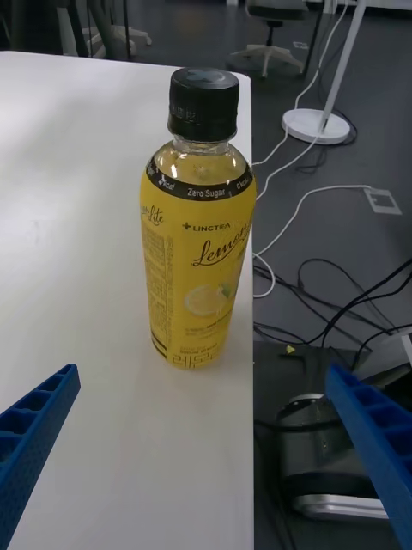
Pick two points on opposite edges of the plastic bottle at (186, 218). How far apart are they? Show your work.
Physical span ≈ 5.9 cm
Endpoints: (141, 218), (251, 218)
Span in the image = 251 − 141 = 110 px
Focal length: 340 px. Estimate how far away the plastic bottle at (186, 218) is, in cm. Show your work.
Depth = focal length × physical span ÷ span in the image = 340 × 5.9 ÷ 110 = 18.2 cm
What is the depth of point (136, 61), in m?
3.09
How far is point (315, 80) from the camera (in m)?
2.94
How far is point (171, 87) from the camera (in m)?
0.14
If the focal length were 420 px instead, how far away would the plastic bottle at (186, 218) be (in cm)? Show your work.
Depth = focal length × physical span ÷ span in the image = 420 × 5.9 ÷ 110 = 22.5 cm
